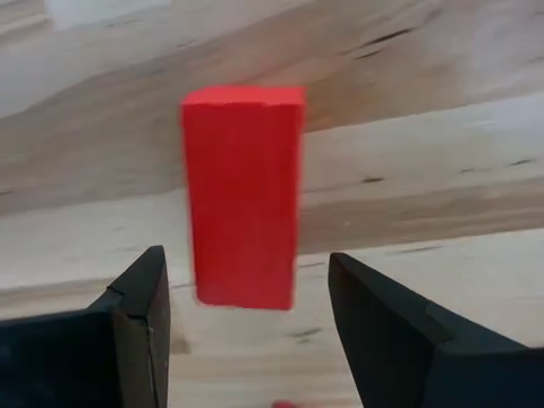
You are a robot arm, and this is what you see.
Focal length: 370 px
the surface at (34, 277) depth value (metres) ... 0.148
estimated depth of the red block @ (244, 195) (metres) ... 0.096
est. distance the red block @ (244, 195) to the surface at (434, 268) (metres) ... 0.080
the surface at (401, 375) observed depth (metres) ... 0.068
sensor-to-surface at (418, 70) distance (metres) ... 0.108
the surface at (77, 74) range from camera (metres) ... 0.113
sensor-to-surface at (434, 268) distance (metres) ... 0.135
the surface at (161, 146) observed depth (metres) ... 0.121
